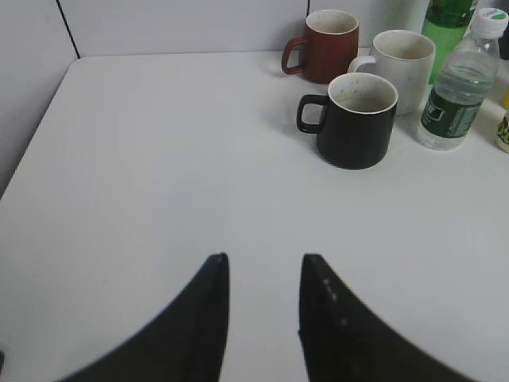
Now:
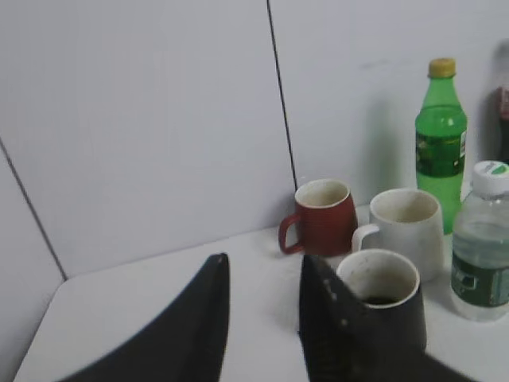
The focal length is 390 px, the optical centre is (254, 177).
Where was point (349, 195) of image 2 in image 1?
[357, 28]
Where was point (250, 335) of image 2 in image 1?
[244, 130]
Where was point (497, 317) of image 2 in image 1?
[449, 147]
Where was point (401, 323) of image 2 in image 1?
[372, 131]
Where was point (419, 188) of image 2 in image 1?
[422, 32]
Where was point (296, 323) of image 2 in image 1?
[284, 127]
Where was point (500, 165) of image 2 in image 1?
[501, 13]
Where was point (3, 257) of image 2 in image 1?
[25, 18]
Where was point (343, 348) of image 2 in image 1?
on the gripper
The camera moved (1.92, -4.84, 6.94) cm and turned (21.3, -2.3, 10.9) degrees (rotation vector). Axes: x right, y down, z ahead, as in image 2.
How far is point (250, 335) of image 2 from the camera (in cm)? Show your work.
Match in image 1: (244, 130)
Lens distortion: small
With the camera's turn undone = (244, 130) rotated by (-21.3, 2.3, -10.9) degrees = (265, 278)
Shift in y = 278 − 335 = -57 px
Pixels from centre = 278 − 177 = 101 px
Depth = (focal length × move down − pixels from centre × move ahead) / shift = (390 × (-4.84) − 101 × 6.94) / (-57) = (-1887.6 − 700.94) / (-57) = -2588.54 / (-57) = 45.4 cm
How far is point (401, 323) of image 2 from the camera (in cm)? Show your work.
Match in image 1: (372, 131)
Lens distortion: small
With the camera's turn undone = (372, 131) rotated by (-21.3, 2.3, -10.9) degrees = (394, 254)
Shift in y = 254 − 323 = -69 px
Pixels from centre = 254 − 177 = 77 px
Depth = (focal length × move down − pixels from centre × move ahead) / shift = (390 × (-4.84) − 77 × 6.94) / (-69) = (-1887.6 − 534.38) / (-69) = -2421.98 / (-69) = 35.1 cm
